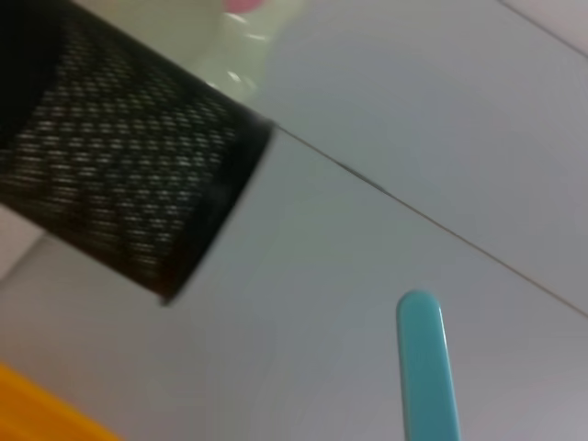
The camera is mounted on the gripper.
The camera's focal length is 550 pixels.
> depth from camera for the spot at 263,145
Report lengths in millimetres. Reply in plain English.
The spot at 263,145 lies at roughly 191 mm from the camera.
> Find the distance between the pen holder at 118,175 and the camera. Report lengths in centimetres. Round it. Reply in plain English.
Along the camera's viewing axis, the pen holder at 118,175 is 19 cm out.
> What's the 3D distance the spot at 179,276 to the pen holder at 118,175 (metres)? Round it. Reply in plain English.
The vector from the spot at 179,276 to the pen holder at 118,175 has a length of 0.04 m.
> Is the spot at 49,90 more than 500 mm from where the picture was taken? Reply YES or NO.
NO
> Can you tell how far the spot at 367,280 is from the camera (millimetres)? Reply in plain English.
The depth of the spot at 367,280 is 452 mm.
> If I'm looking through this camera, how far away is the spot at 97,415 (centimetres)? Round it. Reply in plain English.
The distance from the camera to the spot at 97,415 is 33 cm.
